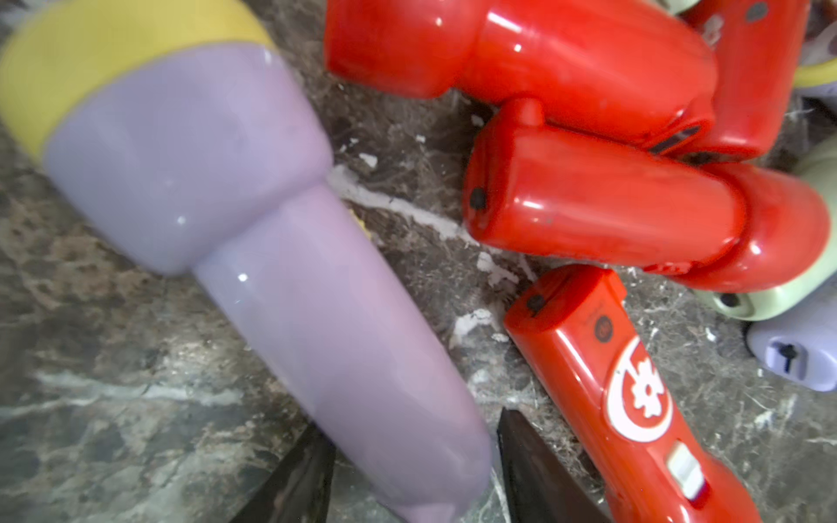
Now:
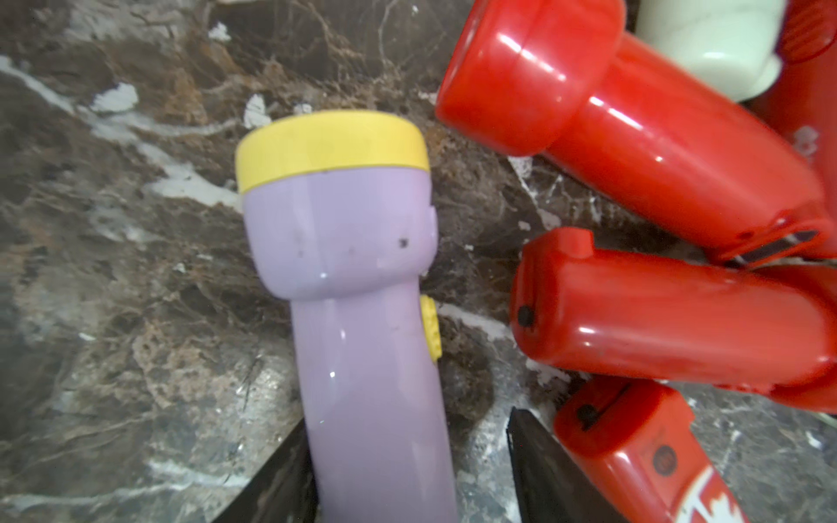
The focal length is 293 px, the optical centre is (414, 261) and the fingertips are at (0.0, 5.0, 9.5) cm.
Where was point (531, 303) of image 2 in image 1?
[483, 185]
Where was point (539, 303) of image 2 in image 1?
[491, 182]
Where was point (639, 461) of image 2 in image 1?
[579, 335]
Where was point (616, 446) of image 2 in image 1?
[562, 321]
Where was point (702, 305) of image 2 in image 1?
[636, 185]
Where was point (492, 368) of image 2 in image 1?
[444, 268]
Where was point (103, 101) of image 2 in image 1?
out of view
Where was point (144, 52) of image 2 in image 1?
out of view
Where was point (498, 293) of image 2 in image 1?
[450, 190]
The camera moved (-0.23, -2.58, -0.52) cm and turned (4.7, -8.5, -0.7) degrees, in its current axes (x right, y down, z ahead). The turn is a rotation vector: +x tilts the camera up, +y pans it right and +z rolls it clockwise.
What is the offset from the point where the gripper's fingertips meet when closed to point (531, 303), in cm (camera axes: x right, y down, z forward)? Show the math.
Same point in image 1: (483, 185)
Lens distortion: small
Corrected for the turn = (483, 185) rotated by (-4.7, 8.5, 0.7) degrees = (530, 208)
Disparity in y = 208 − 303 = -95 px
Pixels from centre = 208 − 261 = -53 px
Depth = (focal length × move down − pixels from centre × move ahead) / disparity = (293 × (-2.58) − (-53) × (-0.52)) / (-95) = (-755.94 − 27.56) / (-95) = -783.5 / (-95) = 8.2 cm
Right of the camera = (x − centre x) × depth / focal length = (531 − 414) × 8.2 / 293 = 3.3 cm
Down from the camera = (y − centre y) × depth / focal length = (303 − 261) × 8.2 / 293 = 1.2 cm
From the fingertips = (right, down, depth) − fingertips = (3.3, 1.2, 8.2) − (0.0, 5.0, 9.5) = (3.3, -3.8, -1.3) cm
Would the fingertips close on that exact spot? no
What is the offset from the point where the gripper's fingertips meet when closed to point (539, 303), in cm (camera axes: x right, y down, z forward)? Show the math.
Same point in image 1: (491, 182)
Lens distortion: small
Corrected for the turn = (491, 182) rotated by (-4.7, 8.5, 0.7) degrees = (539, 205)
Disparity in y = 205 − 303 = -98 px
Pixels from centre = 205 − 261 = -56 px
Depth = (focal length × move down − pixels from centre × move ahead) / disparity = (293 × (-2.58) − (-56) × (-0.52)) / (-98) = (-755.94 − 29.12) / (-98) = -785.06 / (-98) = 8.0 cm
Right of the camera = (x − centre x) × depth / focal length = (539 − 414) × 8.0 / 293 = 3.4 cm
Down from the camera = (y − centre y) × depth / focal length = (303 − 261) × 8.0 / 293 = 1.1 cm
From the fingertips = (right, down, depth) − fingertips = (3.4, 1.1, 8.0) − (0.0, 5.0, 9.5) = (3.4, -3.9, -1.5) cm
Would the fingertips close on that exact spot? no
